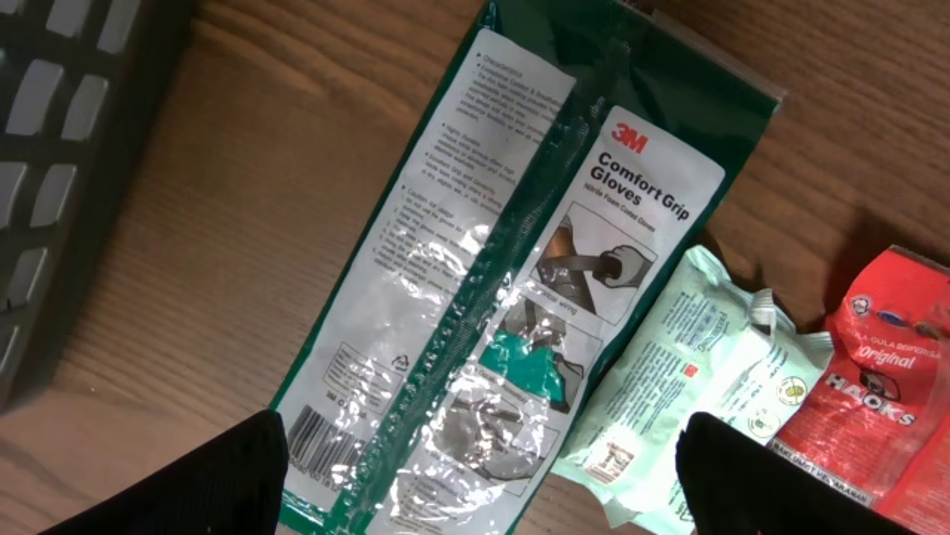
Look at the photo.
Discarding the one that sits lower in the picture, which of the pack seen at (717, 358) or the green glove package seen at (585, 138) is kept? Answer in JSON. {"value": "the green glove package"}
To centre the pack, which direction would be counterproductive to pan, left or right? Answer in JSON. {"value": "left"}
